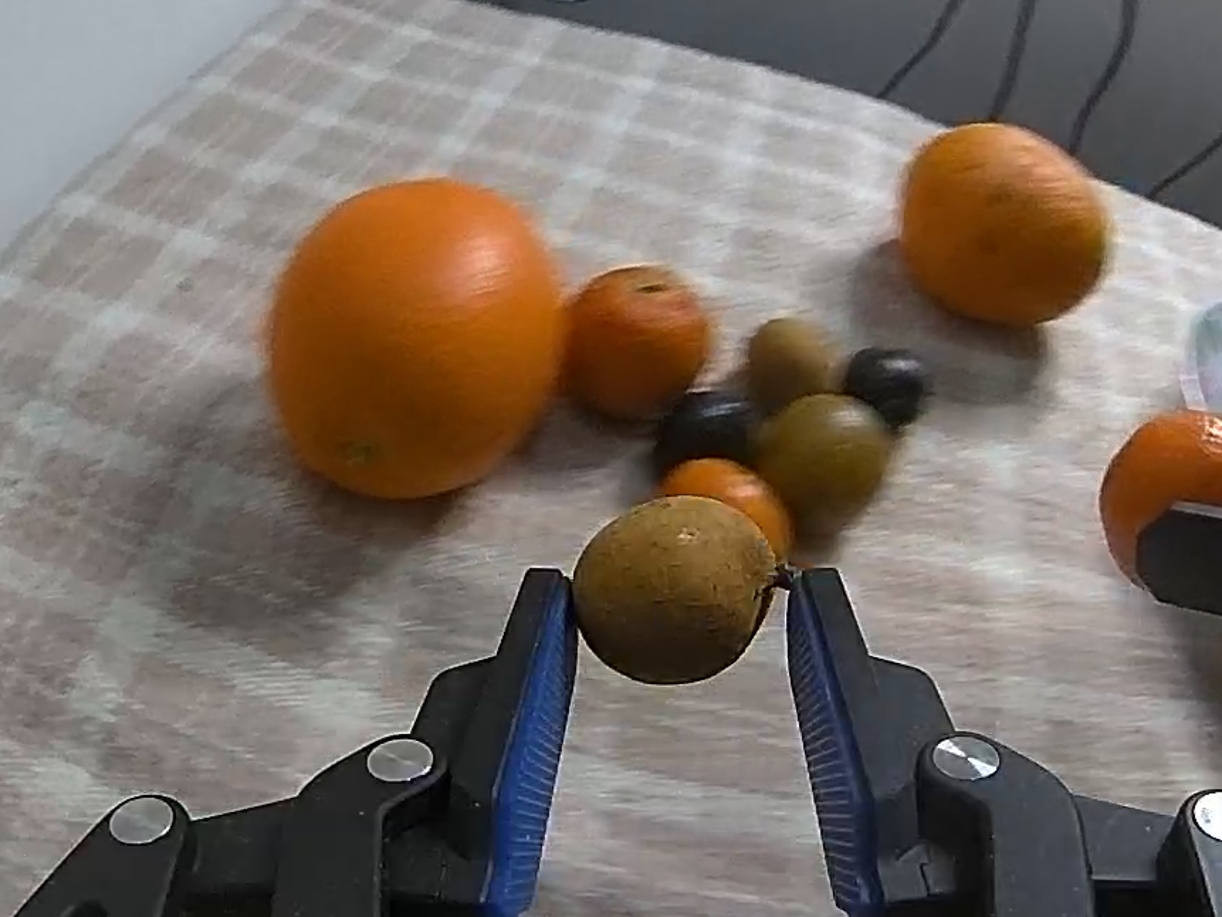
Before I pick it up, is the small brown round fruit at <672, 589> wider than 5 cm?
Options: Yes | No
No
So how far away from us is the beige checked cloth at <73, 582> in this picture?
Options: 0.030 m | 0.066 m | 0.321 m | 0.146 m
0.146 m
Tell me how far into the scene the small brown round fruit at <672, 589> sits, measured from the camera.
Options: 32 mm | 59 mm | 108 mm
108 mm
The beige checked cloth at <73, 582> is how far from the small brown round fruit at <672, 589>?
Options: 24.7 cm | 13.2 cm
13.2 cm
